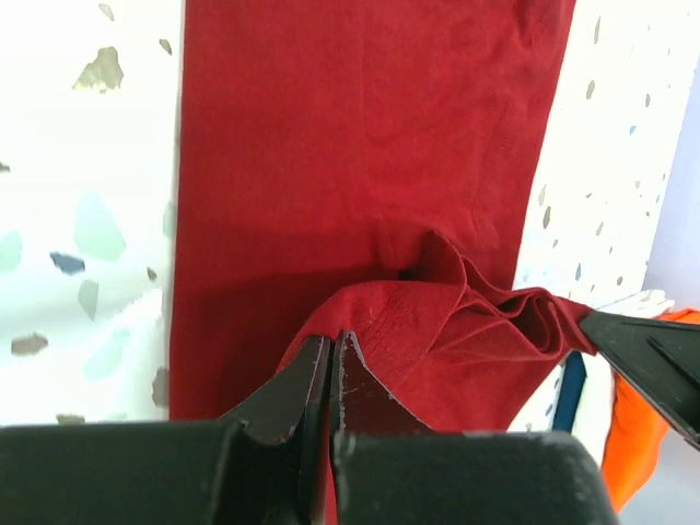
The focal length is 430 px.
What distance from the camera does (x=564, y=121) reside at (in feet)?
1.118

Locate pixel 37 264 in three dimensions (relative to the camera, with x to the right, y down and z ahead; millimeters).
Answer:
(-110, -1, 145)

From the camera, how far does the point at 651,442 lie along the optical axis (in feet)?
1.415

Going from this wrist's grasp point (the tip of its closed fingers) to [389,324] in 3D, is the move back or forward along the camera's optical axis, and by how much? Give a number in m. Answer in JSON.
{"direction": "forward", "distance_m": 0.035}

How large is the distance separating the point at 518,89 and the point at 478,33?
0.054 m

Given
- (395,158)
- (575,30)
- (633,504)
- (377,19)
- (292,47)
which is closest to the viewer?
(292,47)

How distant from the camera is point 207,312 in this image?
0.184 metres

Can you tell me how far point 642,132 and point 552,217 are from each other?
18.5cm

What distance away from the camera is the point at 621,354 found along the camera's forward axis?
0.799ft

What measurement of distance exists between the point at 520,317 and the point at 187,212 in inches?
7.37

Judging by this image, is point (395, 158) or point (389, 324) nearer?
point (389, 324)

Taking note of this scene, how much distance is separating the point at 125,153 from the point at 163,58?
3.7 cm

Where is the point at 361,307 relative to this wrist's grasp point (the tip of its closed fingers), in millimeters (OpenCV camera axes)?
(10, -7, 29)

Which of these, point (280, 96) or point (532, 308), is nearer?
point (280, 96)

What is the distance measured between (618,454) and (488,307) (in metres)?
0.348

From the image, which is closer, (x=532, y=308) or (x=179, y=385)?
(x=179, y=385)

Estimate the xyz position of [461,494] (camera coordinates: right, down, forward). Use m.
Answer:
(0.007, 0.016, 0.030)

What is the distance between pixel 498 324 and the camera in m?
0.221

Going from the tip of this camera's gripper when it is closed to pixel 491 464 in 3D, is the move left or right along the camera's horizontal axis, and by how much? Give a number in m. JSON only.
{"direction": "right", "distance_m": 0.018}

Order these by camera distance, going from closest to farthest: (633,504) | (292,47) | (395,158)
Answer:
(292,47) < (395,158) < (633,504)

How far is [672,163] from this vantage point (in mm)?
542

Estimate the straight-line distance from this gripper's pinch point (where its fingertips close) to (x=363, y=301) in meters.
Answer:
0.034

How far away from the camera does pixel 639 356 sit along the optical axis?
0.241m

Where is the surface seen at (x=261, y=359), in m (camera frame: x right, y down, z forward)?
(-0.046, 0.045, 0.207)

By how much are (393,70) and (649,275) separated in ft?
1.789

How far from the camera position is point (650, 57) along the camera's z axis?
1.357 feet

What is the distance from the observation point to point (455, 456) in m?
0.032
